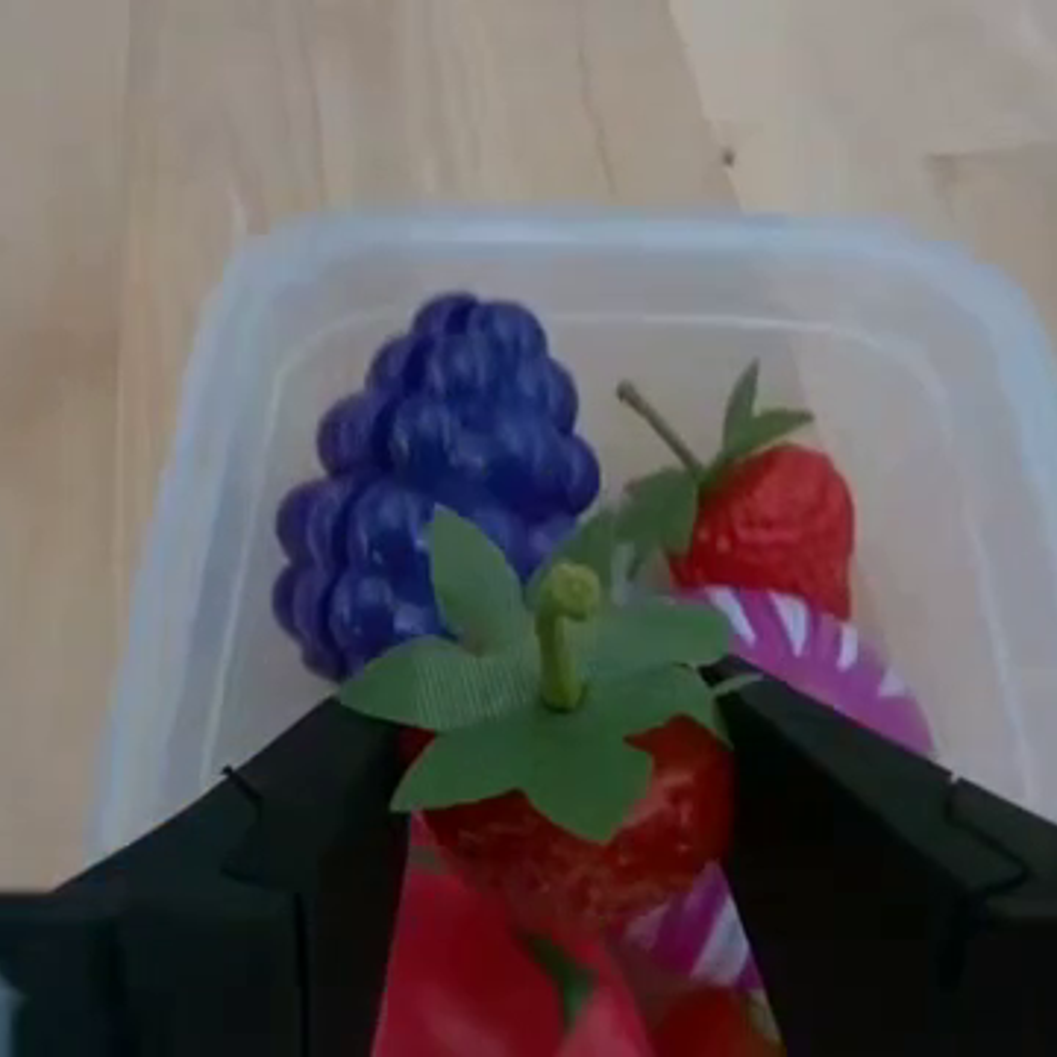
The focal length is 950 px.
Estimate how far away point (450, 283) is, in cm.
14.8
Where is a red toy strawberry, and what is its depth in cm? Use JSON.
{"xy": [747, 518], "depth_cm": 14.3}
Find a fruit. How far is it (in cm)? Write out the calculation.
Position in the image: (447, 436)
Endpoints: (280, 624), (556, 365)
Apparent span = √((556 - 280)² + (624 - 365)²) = 378 px
Physical span ≈ 5.5 cm
Distance from the camera = focal length · physical span / apparent span = 950 · 5.5 / 378 = 13.8 cm
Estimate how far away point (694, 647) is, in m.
0.095
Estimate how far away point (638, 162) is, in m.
0.222
